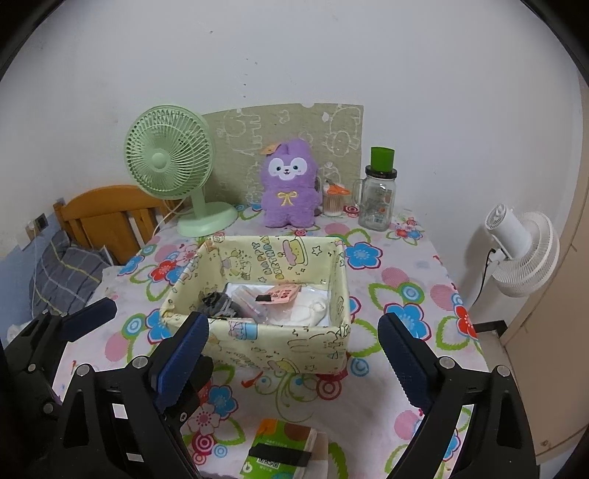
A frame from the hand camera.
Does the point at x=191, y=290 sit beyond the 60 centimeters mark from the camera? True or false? false
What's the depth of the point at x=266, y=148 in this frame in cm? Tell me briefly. Depth: 54.6 centimeters.
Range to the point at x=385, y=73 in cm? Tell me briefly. Estimated at 40.1 centimeters.
